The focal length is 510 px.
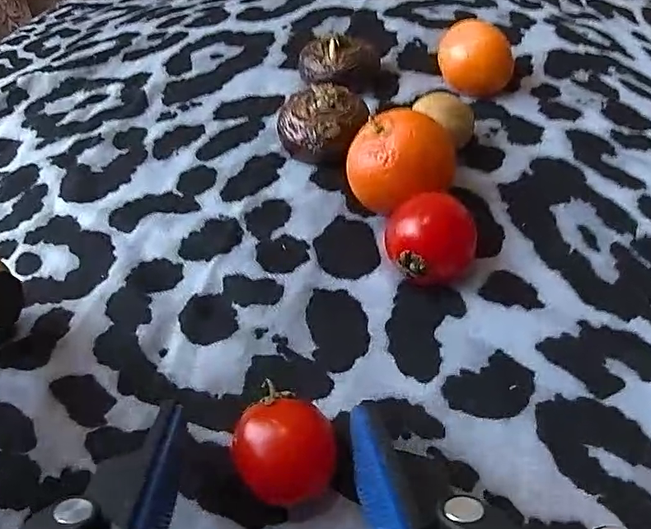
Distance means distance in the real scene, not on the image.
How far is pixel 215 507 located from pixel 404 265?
0.288 ft

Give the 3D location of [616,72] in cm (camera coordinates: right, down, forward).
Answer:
(16.2, -10.5, 23.1)

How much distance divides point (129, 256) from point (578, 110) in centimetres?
21.2

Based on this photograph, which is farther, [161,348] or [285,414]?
[161,348]

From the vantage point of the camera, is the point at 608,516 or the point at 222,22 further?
the point at 222,22

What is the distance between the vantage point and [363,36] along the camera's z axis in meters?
0.273

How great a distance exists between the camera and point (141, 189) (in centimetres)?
21.2

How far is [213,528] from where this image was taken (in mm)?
114

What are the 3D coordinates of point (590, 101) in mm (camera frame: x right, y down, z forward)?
(132, -80, 217)

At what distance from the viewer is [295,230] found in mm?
184

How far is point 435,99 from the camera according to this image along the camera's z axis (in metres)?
0.193

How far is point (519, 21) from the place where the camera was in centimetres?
27.2

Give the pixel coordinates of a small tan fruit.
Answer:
(445, 116)

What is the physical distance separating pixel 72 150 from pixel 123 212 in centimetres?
7.3

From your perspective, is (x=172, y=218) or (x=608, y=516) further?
(x=172, y=218)

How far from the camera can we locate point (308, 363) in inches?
5.82

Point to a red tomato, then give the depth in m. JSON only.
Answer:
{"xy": [284, 451], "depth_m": 0.110}

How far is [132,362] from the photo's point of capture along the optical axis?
0.502 feet

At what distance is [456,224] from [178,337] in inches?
3.72
